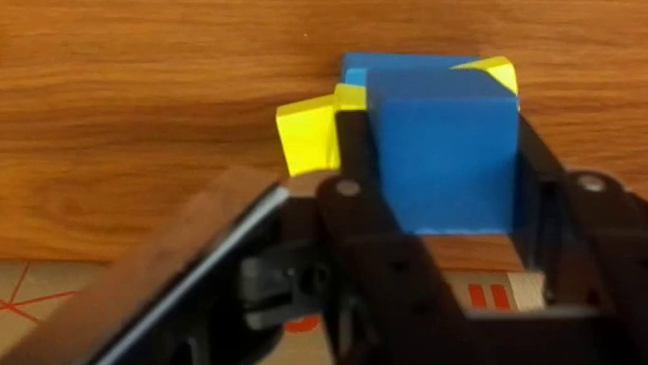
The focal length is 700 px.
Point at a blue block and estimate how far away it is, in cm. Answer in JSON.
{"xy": [443, 113], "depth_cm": 14.8}
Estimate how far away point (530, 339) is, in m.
0.093
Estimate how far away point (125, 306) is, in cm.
9.5
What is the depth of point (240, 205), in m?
0.119
